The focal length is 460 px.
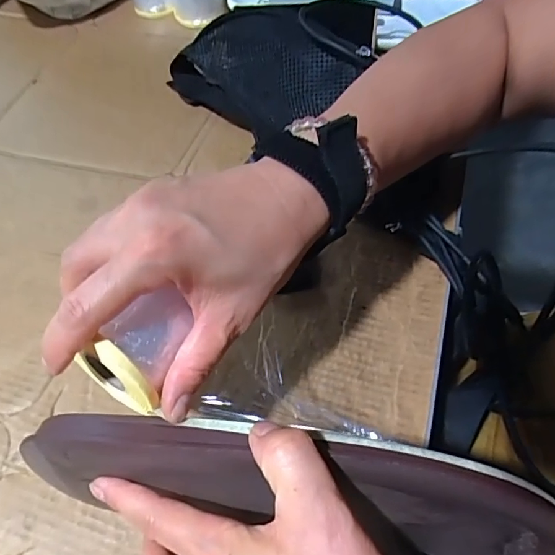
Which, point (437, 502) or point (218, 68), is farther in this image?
point (218, 68)

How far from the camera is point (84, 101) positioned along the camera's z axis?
20.70 inches

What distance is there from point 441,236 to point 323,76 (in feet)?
0.518

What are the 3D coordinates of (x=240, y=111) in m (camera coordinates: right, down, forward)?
(-0.037, -0.162, 0.450)

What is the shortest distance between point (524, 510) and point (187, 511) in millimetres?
142

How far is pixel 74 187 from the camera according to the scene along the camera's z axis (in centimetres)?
43.3

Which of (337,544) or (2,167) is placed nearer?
(337,544)

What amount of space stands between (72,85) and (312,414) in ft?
1.598

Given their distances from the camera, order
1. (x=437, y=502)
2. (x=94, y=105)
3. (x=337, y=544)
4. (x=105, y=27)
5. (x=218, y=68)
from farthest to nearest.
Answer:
1. (x=105, y=27)
2. (x=94, y=105)
3. (x=218, y=68)
4. (x=437, y=502)
5. (x=337, y=544)

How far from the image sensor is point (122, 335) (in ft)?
0.692

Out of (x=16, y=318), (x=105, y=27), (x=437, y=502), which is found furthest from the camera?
(x=105, y=27)

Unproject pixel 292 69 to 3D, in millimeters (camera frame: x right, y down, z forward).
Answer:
(12, -176, 392)

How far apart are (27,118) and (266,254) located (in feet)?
1.374

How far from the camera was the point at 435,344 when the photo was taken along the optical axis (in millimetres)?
341

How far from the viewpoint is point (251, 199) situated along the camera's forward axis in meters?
0.222

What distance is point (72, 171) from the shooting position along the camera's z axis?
1.466 ft

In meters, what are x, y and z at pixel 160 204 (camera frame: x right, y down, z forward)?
(-0.052, -0.033, 0.203)

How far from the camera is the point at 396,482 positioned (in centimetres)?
19.4

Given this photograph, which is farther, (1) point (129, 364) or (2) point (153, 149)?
(2) point (153, 149)

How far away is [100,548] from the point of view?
26.6 cm

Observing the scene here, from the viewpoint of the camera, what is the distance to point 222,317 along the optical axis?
0.219 m

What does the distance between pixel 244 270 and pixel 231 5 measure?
1.606 ft

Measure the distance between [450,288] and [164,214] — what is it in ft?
0.795
